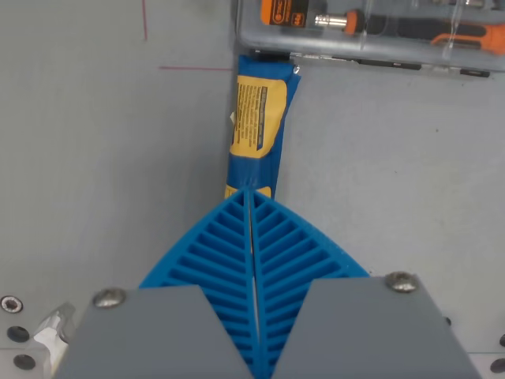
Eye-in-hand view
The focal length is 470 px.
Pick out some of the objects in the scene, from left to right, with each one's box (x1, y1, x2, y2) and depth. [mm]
- blue yellow packet: [225, 56, 300, 198], 279 mm
- orange black screwdriver: [315, 9, 505, 55], 278 mm

